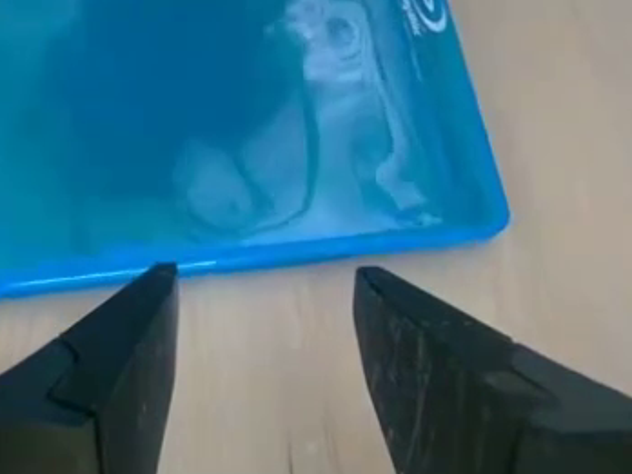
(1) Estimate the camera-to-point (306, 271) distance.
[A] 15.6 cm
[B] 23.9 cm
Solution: A
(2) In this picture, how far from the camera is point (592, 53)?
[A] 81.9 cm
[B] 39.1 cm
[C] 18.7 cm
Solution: C
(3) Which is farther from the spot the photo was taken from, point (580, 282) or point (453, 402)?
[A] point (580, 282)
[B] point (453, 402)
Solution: A
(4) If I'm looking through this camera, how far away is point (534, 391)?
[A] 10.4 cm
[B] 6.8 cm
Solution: B
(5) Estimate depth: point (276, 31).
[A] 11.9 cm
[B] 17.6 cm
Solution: B
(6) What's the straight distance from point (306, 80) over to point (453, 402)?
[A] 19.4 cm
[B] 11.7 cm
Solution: B
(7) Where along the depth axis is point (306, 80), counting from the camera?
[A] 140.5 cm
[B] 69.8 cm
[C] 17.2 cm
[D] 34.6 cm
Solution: C
